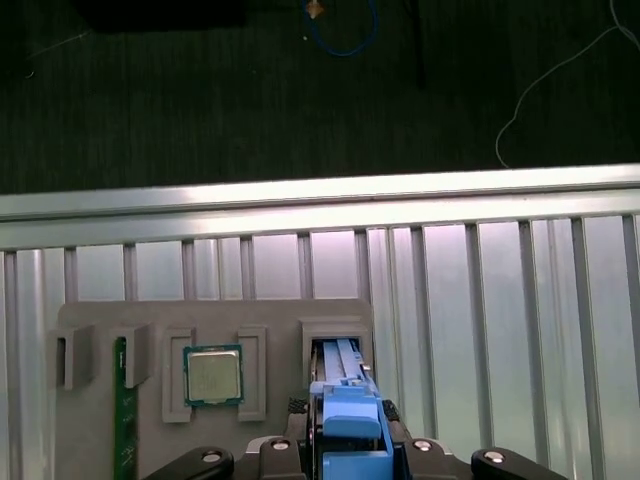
Guess how far the CPU is from the lens. Give it in inches. Just the number. -> 9.7
Any idea how wide the CPU is in inches? Just the number. -> 1.4
need distance the green memory stick located at (125, 421) to the CPU located at (212, 373)
Give it in inches. Just the number. -> 2.3
